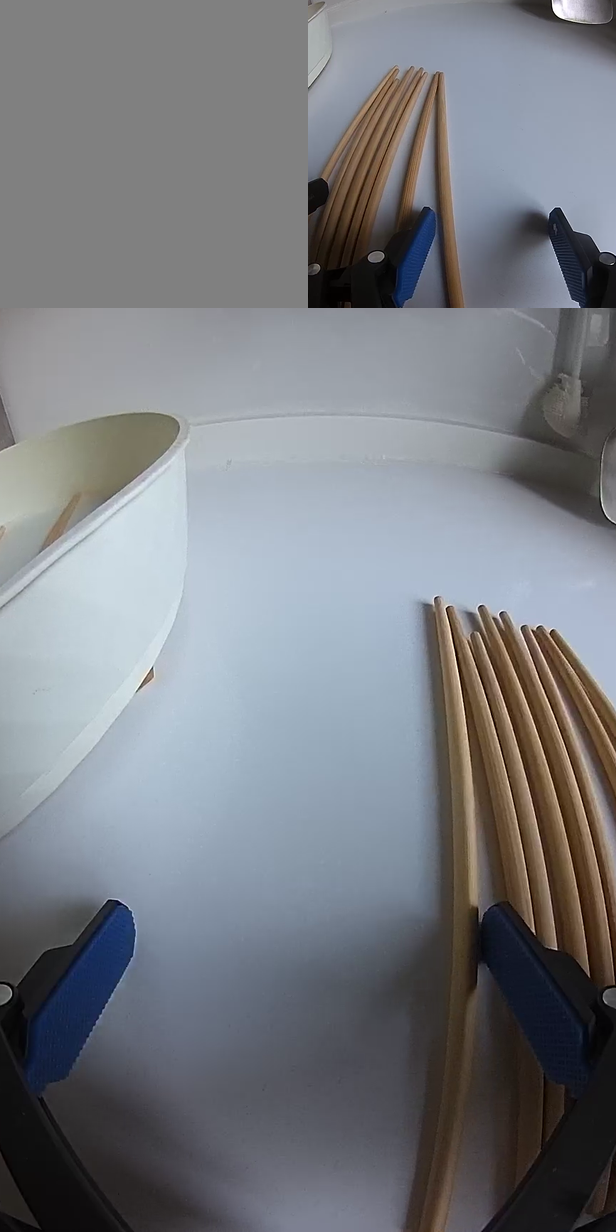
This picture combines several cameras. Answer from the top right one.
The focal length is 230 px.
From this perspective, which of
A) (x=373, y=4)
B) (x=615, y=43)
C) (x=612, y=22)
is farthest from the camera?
(x=373, y=4)

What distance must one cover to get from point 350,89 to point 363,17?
0.268 meters

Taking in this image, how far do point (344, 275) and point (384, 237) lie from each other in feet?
0.167

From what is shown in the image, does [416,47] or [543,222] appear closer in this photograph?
[543,222]

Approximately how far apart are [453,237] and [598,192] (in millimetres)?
94

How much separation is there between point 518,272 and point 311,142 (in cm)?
19.8

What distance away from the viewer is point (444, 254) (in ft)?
0.375

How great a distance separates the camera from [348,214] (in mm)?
131

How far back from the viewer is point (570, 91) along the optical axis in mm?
178

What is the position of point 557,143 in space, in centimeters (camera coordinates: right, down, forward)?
(6.6, -0.7, 14.8)

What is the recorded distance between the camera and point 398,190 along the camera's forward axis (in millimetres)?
141

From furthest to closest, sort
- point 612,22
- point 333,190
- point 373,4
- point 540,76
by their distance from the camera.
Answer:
point 373,4
point 612,22
point 540,76
point 333,190

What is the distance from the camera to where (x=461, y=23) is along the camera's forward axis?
275 mm

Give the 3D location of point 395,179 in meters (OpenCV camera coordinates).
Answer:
(-0.044, 0.016, 0.146)

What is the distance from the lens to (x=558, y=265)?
0.104 m

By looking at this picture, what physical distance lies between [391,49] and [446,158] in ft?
0.612

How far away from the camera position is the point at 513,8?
11.94 inches

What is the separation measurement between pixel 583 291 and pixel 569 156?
99 millimetres

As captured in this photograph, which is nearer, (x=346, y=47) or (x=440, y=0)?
(x=346, y=47)

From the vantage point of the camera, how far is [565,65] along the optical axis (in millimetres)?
201

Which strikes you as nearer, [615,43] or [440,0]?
[615,43]

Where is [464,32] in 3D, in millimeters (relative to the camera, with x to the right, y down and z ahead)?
(-1, -152, 256)

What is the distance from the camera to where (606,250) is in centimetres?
10.2
